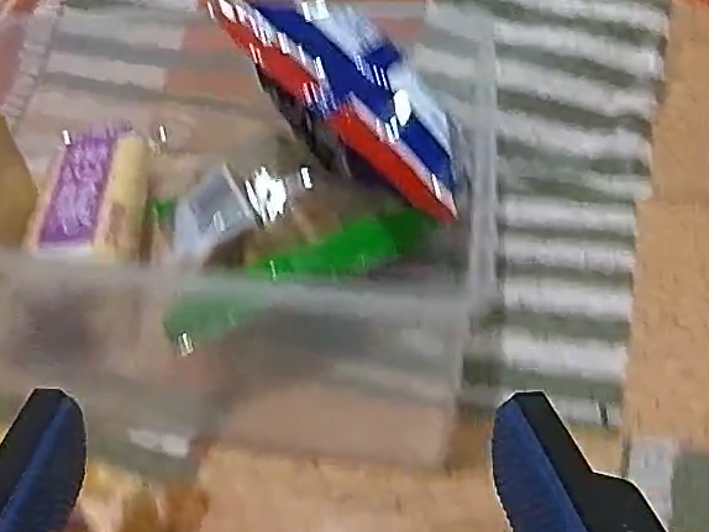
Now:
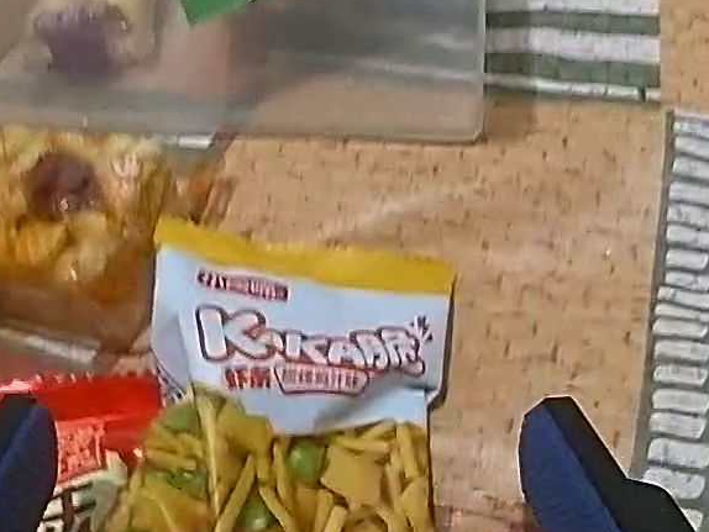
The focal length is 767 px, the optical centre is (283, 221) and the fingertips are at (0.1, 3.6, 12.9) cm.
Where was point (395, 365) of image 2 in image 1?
out of view
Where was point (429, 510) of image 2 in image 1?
out of view
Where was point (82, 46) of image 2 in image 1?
[61, 320]
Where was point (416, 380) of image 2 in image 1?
out of view
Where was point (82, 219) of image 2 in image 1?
out of view
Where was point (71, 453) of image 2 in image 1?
out of view
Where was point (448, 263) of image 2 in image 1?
out of view
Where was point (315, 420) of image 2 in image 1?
out of view
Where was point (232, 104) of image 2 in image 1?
[209, 401]
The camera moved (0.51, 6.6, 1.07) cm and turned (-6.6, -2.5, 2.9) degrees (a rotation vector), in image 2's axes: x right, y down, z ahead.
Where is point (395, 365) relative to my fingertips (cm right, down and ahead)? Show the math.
Match in image 1: out of view, so can't triangulate
Estimated depth ≈ 14.9 cm
Right of the camera = (x - centre x) · depth / focal length = (395 - 283) · 14.9 / 767 = 2.2 cm
Down from the camera = (y - centre y) · depth / focal length = (365 - 221) · 14.9 / 767 = 2.8 cm
Offset = (right, down, depth) - fingertips = (2.2, 2.8, 14.9) - (0.1, 3.6, 12.9) = (2.1, -0.8, 2.0) cm
Would closing now pinch that exact spot? no
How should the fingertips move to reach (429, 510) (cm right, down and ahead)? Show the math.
Match in image 1: out of view, so can't triangulate
Estimated depth ≈ 13.3 cm
Right of the camera ≈ 2.7 cm
Down from the camera ≈ 5.3 cm
Offset = (right, down, depth) - fingertips = (2.7, 5.3, 13.3) - (0.1, 3.6, 12.9) = (2.6, 1.7, 0.4) cm
Would closing now pinch that exact spot? maybe
